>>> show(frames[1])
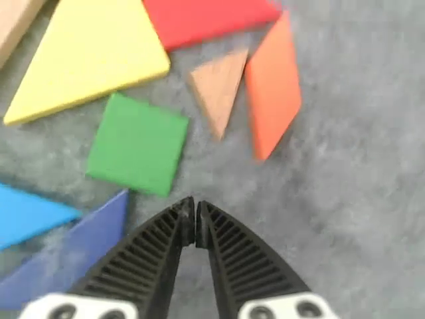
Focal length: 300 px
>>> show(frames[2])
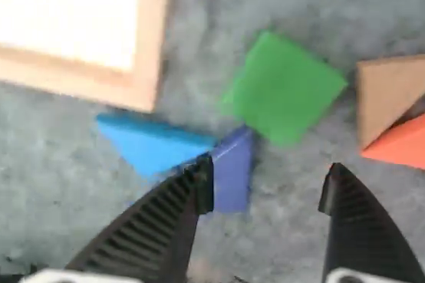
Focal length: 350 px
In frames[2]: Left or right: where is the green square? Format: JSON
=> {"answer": "right"}
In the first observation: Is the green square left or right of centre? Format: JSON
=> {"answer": "left"}
